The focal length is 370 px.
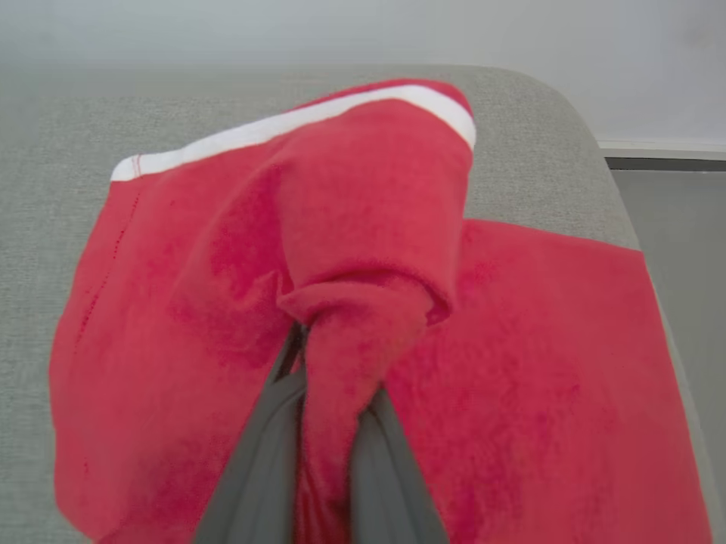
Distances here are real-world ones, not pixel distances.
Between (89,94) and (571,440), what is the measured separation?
0.352 m

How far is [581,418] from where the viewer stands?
0.608 feet

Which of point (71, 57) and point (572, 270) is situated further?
point (71, 57)

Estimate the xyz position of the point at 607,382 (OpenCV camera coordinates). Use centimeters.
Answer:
(12.5, 5.7, 20.0)

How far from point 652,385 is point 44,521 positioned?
307 millimetres

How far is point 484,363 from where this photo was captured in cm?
18.5

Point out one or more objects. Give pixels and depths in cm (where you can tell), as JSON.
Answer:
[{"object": "white band", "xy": [298, 121]}, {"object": "red garment", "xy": [525, 378], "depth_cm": 18.6}]

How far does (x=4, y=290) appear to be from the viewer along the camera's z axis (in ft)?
0.571

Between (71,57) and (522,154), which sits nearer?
(522,154)

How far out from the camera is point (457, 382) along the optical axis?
17.7 cm

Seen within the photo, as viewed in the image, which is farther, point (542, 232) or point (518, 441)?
point (542, 232)

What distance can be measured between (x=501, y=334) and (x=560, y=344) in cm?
3.3

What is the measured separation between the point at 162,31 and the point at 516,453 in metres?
0.485

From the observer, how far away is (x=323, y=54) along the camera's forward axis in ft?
1.367

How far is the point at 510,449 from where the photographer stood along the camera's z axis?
16.9cm

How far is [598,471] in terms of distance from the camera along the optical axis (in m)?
0.177

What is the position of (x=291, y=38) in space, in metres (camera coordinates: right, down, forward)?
(-0.078, -0.255, 0.396)

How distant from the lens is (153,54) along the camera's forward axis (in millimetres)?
396
